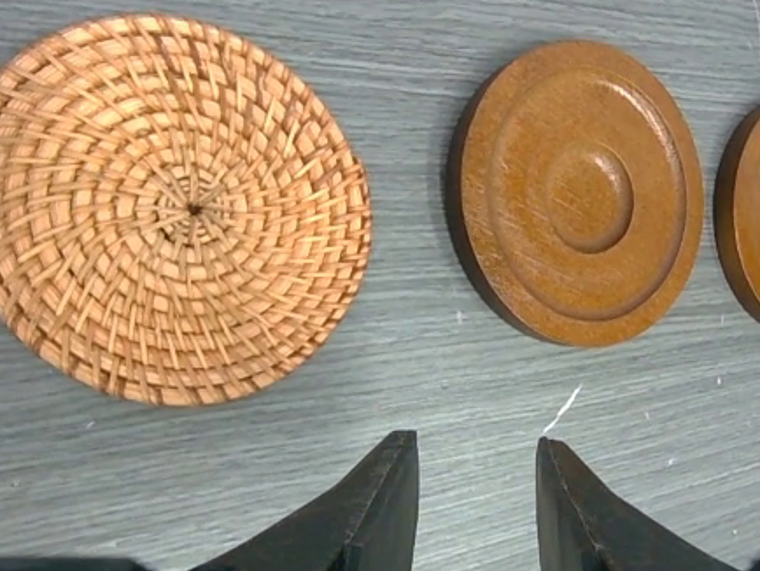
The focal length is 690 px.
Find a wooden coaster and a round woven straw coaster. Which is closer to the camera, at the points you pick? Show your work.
Wooden coaster: pixel (575, 170), depth ~ 24.9 cm
Round woven straw coaster: pixel (161, 200), depth ~ 18.7 cm
Depths: 18.7 < 24.9
Closer: round woven straw coaster
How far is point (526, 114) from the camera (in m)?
0.234
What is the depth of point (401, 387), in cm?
23.0
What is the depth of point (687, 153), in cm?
26.9
